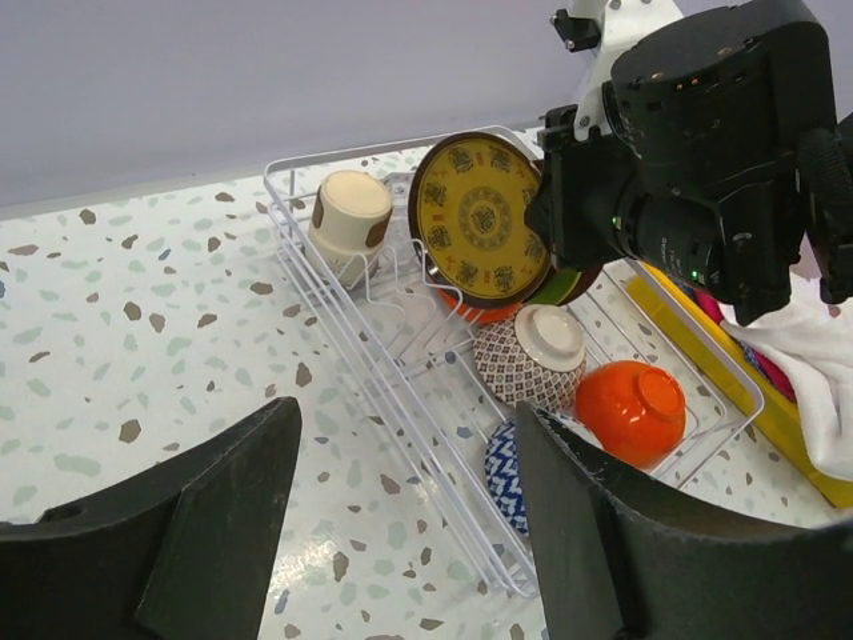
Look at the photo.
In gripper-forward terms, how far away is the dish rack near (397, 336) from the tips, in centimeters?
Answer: Roughly 25.9 centimeters.
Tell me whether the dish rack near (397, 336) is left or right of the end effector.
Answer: I'm going with left.
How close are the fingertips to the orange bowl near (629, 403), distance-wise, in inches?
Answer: 15.0 inches.
